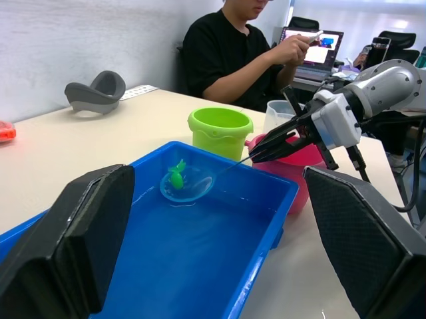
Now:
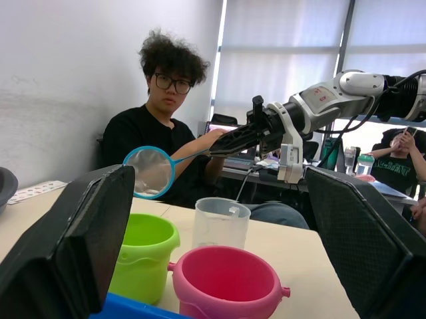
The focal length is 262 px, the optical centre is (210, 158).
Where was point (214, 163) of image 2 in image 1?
[286, 72]
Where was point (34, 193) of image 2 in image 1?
[134, 94]
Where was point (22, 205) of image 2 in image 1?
[128, 103]
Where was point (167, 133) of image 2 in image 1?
[242, 40]
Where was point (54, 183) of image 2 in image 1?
[146, 86]
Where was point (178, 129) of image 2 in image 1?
[253, 35]
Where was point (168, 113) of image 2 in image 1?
[245, 18]
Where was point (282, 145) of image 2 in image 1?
moved
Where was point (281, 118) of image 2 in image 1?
moved
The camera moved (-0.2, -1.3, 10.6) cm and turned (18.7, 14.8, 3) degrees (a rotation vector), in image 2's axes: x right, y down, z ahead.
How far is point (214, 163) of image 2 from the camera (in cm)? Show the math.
Same point in image 1: (286, 72)
Lens distortion: small
Corrected for the turn = (286, 72) rotated by (-18.7, -14.8, -3) degrees = (212, 160)
Parallax in y = 160 − 163 = -3 px, too small to triangulate
Depth by eye ≈ 115.0 cm
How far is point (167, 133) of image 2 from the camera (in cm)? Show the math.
Same point in image 1: (242, 40)
Lens distortion: small
Corrected for the turn = (242, 40) rotated by (-18.7, -14.8, -3) degrees = (170, 133)
Parallax in x = 170 − 167 = 3 px, too small to triangulate
Depth by eye ≈ 103.9 cm
